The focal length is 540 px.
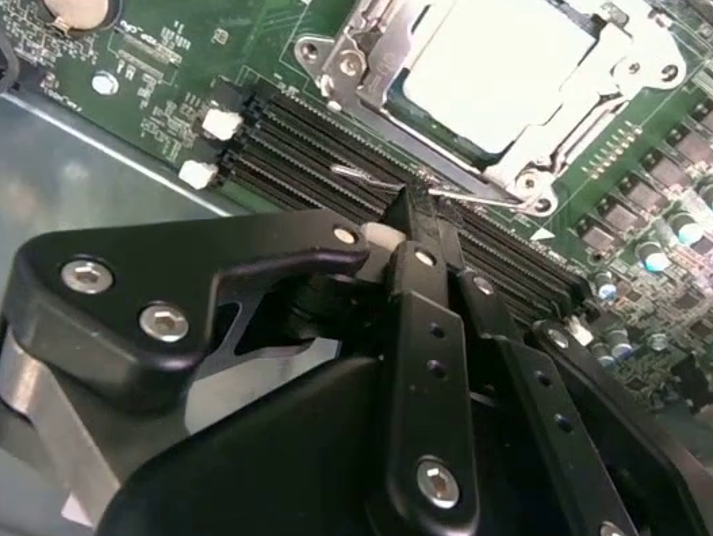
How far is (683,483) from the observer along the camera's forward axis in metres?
0.09

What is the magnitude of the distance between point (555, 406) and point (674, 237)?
0.440 ft

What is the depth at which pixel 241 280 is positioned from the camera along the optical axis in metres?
0.09

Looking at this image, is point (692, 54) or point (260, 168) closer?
point (692, 54)

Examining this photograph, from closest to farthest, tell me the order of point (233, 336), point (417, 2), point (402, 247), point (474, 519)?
point (474, 519)
point (233, 336)
point (402, 247)
point (417, 2)

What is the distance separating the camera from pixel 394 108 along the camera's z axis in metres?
0.17

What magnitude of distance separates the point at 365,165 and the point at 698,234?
116 mm

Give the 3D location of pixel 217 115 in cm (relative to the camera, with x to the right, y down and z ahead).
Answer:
(-4.2, -4.6, 16.1)

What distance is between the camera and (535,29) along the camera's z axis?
0.14m

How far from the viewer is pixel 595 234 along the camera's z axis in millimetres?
182

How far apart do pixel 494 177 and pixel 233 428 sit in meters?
0.13

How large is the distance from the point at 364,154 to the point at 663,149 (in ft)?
0.32

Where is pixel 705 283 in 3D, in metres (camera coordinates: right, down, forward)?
(0.133, 0.006, 0.197)

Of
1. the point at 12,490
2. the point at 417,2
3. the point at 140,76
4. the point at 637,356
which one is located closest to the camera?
the point at 417,2

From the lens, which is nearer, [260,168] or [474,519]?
[474,519]

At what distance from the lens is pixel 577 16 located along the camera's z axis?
145mm

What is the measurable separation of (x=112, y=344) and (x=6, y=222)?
14.2 cm

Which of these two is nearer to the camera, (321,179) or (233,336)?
(233,336)

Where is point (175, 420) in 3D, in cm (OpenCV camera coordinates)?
(-2.4, 2.0, 7.2)

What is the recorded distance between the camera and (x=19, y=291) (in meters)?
0.07

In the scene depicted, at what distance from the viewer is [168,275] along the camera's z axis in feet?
0.26

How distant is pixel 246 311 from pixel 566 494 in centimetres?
5.8

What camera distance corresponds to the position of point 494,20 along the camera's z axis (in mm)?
145
